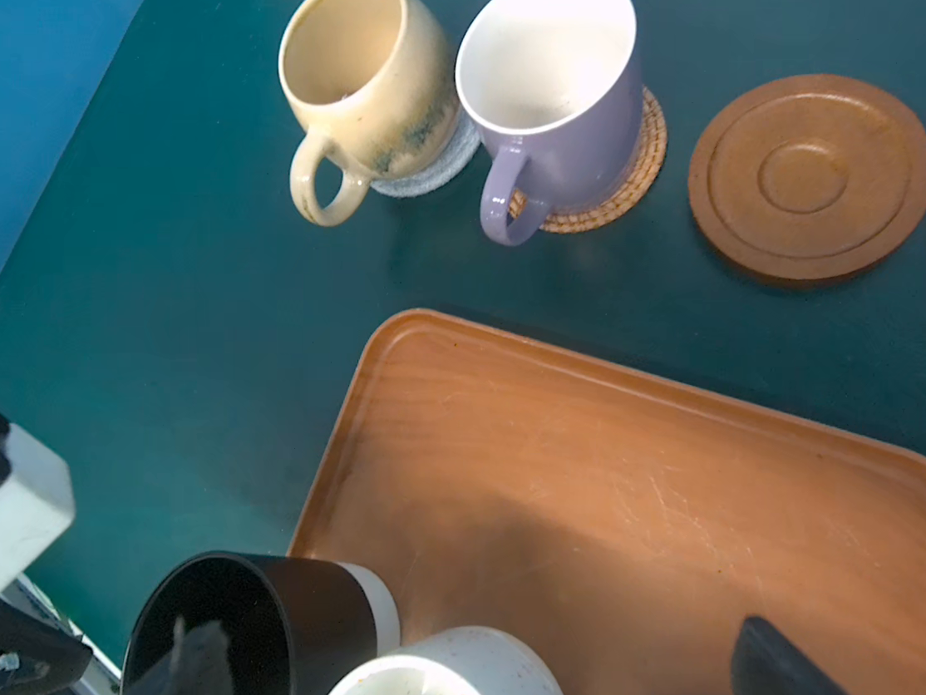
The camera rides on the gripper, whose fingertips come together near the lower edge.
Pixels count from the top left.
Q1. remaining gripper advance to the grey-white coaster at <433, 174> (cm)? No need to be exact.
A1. 32 cm

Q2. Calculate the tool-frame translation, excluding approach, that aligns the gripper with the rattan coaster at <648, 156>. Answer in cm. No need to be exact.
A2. right: 11 cm and up: 3 cm

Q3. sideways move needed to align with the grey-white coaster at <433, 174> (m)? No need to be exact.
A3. left: 0.02 m

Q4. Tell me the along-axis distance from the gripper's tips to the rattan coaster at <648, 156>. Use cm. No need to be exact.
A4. 27 cm

